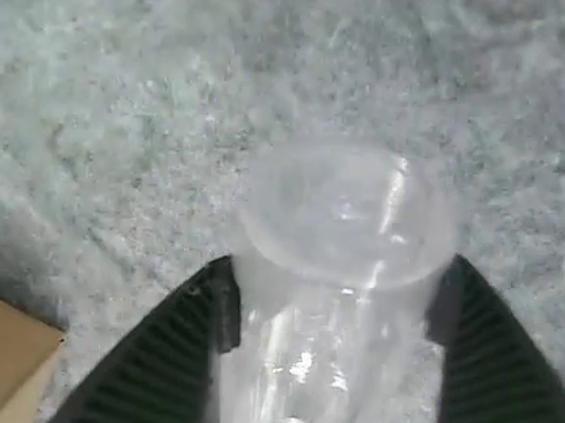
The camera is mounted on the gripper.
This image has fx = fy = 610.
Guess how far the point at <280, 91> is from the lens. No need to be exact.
158 mm
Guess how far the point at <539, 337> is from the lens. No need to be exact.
172 mm
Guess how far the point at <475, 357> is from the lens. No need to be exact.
102 mm
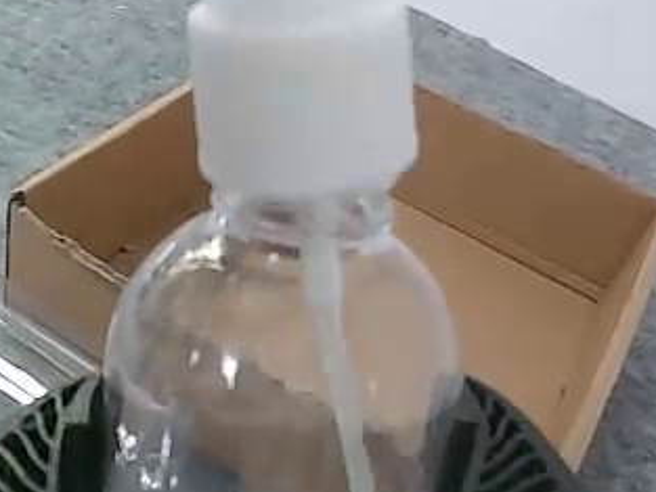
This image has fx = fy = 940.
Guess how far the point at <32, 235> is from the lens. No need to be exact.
244 mm
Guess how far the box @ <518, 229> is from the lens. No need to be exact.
351 mm
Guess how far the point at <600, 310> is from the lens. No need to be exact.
326 mm
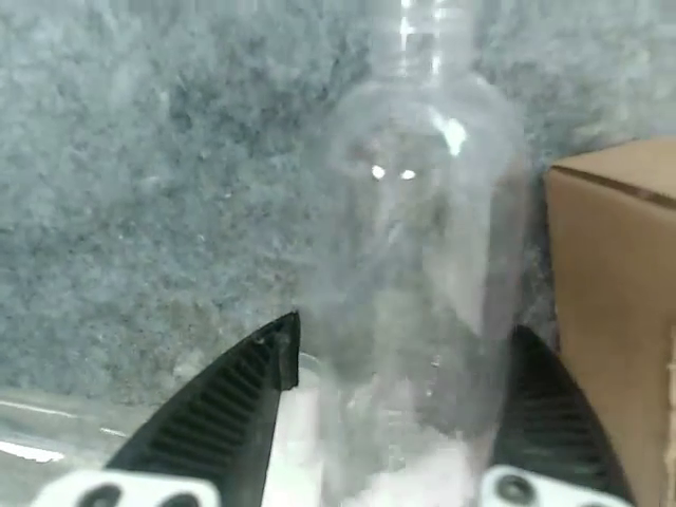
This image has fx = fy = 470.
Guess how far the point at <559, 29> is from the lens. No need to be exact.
113 mm
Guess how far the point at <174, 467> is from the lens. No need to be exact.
82 mm
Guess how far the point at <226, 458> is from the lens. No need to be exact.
88 mm
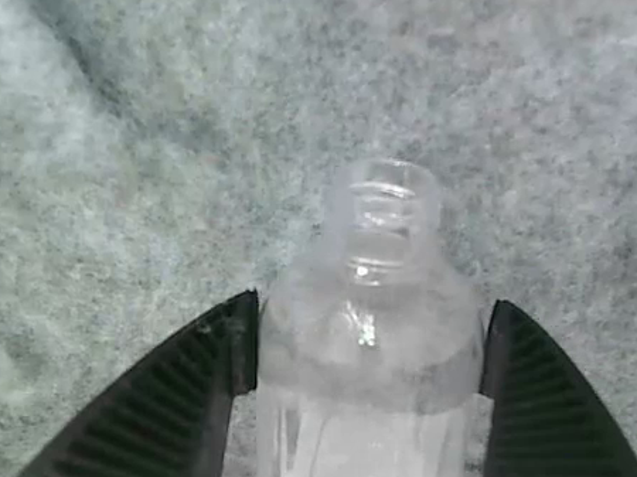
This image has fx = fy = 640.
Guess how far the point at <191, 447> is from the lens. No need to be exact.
95 mm
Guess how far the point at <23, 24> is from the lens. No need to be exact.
118 mm
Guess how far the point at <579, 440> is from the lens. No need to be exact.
92 mm
